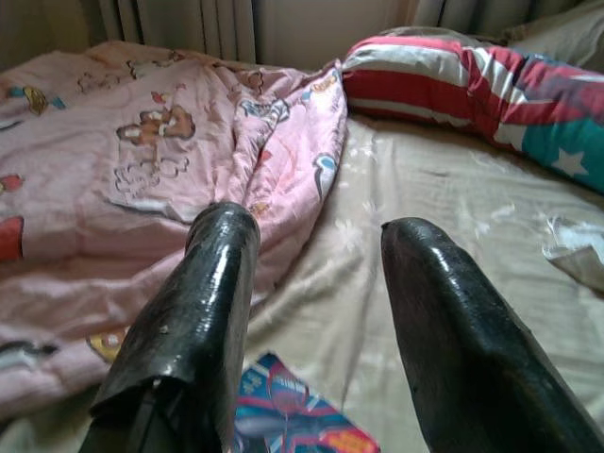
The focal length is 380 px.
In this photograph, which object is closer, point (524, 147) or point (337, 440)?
point (337, 440)

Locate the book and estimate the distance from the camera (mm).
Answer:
(292, 421), 360 mm

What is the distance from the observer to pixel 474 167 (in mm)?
806

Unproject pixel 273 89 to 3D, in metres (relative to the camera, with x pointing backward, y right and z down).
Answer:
(-1.039, -0.071, -0.372)

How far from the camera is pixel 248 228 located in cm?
8.9

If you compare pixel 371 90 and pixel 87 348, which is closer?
pixel 87 348

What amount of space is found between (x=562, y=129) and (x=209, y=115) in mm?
763

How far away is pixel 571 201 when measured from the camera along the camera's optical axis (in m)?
0.716

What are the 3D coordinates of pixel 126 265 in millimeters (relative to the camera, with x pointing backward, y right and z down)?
(-462, -211, 51)

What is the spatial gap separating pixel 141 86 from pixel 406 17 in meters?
0.862

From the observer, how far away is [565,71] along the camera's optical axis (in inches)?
29.78

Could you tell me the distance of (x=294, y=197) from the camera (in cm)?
58.2

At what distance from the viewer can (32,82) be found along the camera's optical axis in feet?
2.949

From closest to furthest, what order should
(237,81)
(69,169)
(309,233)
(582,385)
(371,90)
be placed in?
(582,385) → (309,233) → (69,169) → (371,90) → (237,81)

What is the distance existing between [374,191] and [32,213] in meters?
0.537

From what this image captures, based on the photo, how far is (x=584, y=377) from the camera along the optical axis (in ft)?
1.394

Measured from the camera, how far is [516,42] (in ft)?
3.484

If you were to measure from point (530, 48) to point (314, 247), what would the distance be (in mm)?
908
